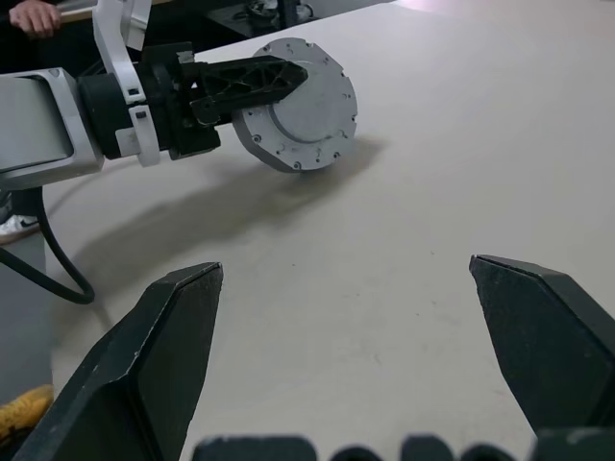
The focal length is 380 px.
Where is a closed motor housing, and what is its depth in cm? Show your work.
Position in the image: (299, 104)
Endpoints: (279, 170), (320, 47)
Size in the image = sqrt((320 - 279)**2 + (170 - 47)**2) = 130 px
True size ~ 9.6 cm
Depth = focal length * true size / size in the image = 380 * 9.6 / 130 = 28.1 cm
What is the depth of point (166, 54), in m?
0.218
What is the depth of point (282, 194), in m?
0.283
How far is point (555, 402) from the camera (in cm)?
7.0
